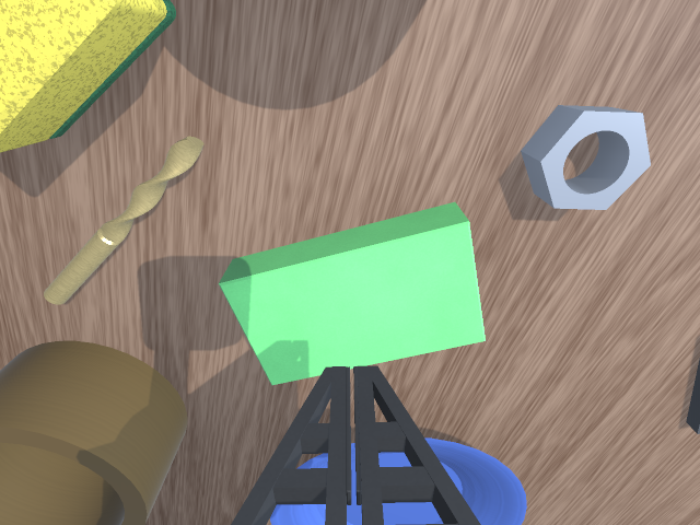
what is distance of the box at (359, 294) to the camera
Roughly 14.4 cm.

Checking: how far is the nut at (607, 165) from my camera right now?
Roughly 13.4 cm.

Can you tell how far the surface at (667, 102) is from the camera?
Roughly 13.1 cm.

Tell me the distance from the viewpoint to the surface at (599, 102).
Roughly 13.1 cm.

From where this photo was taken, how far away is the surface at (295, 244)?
Roughly 15.5 cm.

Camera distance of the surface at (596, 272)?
Roughly 16.4 cm.

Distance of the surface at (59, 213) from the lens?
Roughly 15.1 cm.

